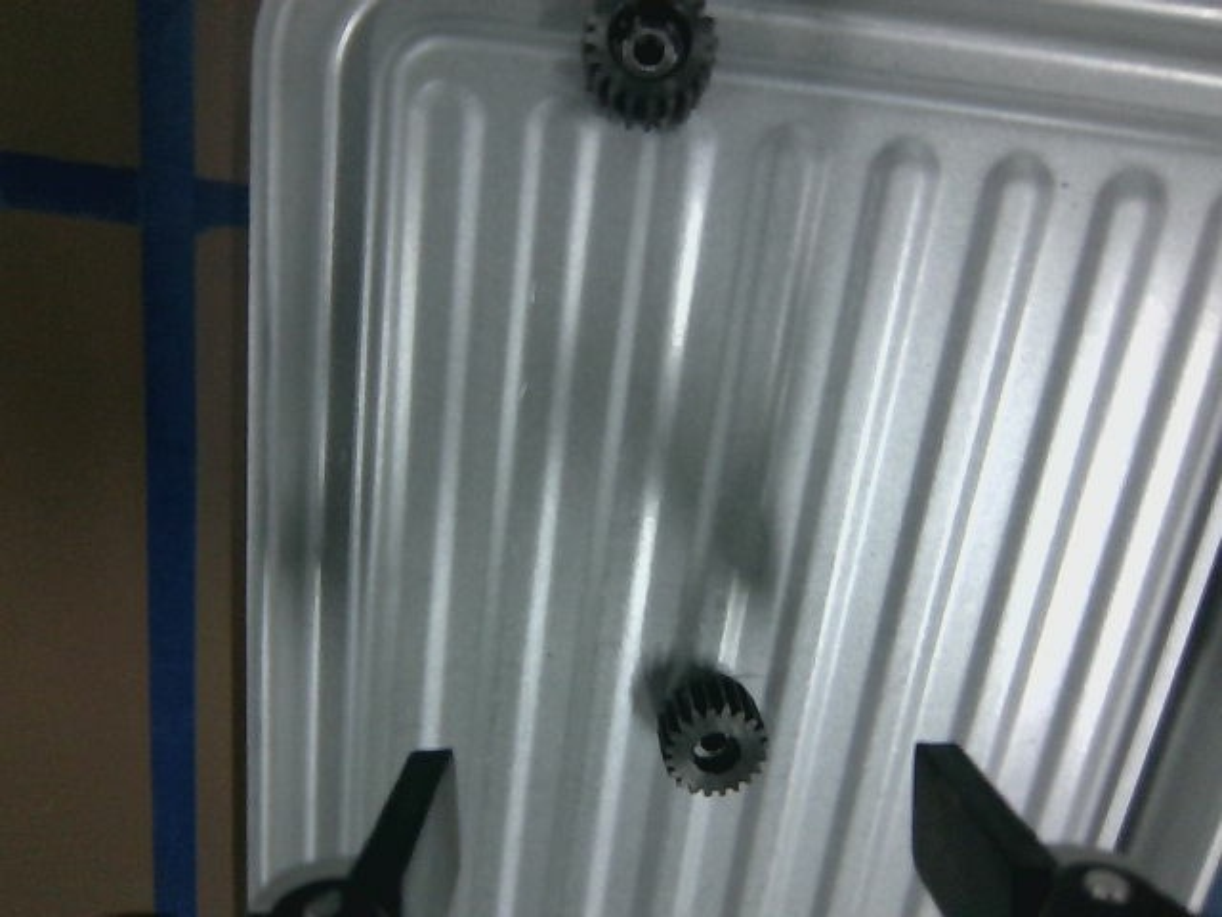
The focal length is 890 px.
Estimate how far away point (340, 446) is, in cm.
17.2
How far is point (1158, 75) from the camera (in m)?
0.148
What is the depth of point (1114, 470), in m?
0.170
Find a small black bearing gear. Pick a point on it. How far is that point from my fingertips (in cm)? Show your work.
Where the fingertips would meet: at (680, 778), depth ≈ 16.0 cm
Small black bearing gear: at (646, 48), depth ≈ 14.3 cm
Forward = object depth - fingertip depth = 14.3 - 16.0 = -1.7 cm
Right of the fingertips ≈ -0.7 cm
Down from the fingertips ≈ -12.3 cm
Straight-line distance = sqrt(forward^2 + right^2 + down^2) = sqrt((-1.7)^2 + (-0.7)^2 + (-12.3)^2) = 12.4 cm
